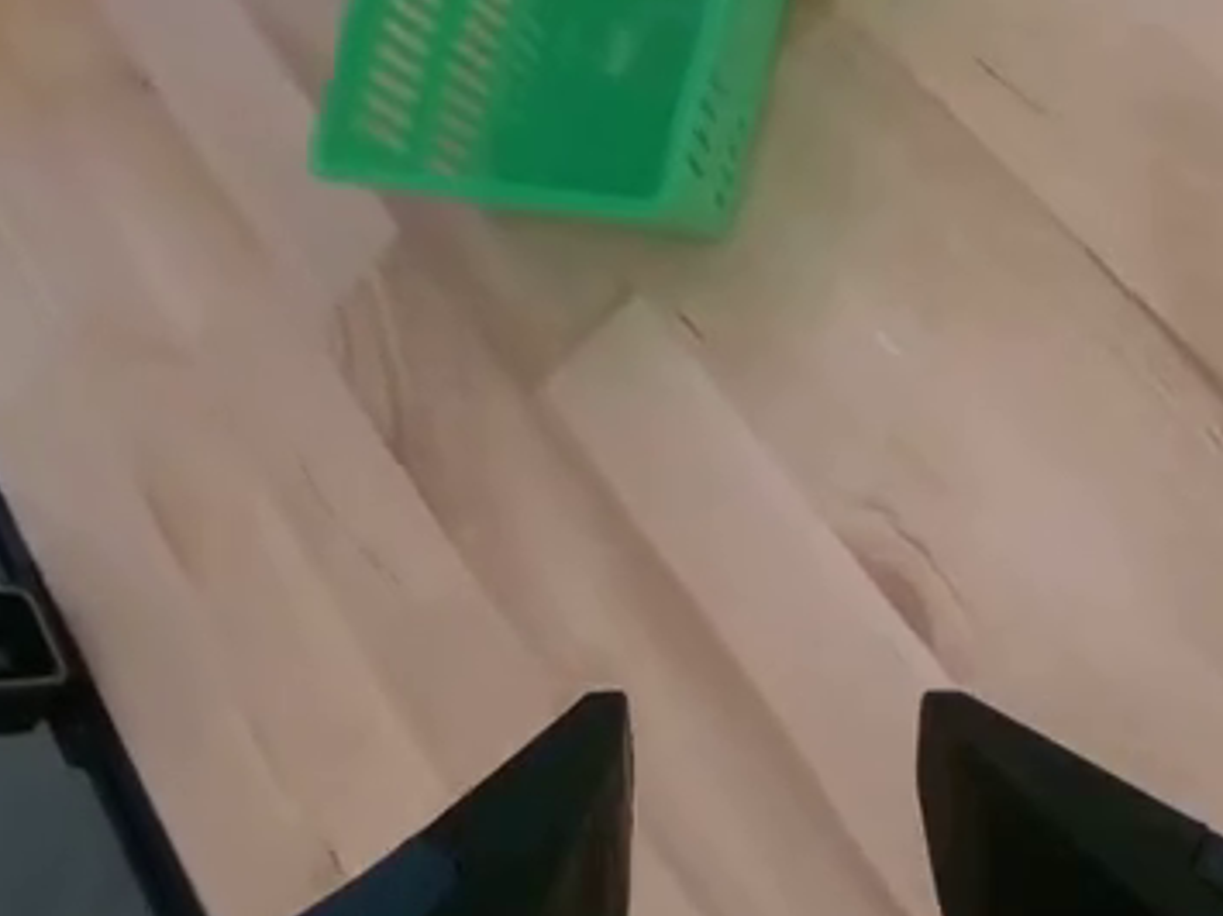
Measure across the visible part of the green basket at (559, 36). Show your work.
Actual size ~ 12.3 cm
Opposite edges: (346, 19), (766, 76)
Apparent size = sqrt((766 - 346)**2 + (76 - 19)**2) = 424 px
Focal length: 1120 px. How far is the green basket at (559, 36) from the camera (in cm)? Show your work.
Depth = focal length * actual size / apparent size = 1120 * 12.3 / 424 = 32.5 cm
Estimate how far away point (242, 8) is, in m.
0.399
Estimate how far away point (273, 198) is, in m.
0.384
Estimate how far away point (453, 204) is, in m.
0.350
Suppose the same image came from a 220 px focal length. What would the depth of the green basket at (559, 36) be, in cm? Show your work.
Depth = focal length * actual size / apparent size = 220 * 12.3 / 424 = 6.4 cm
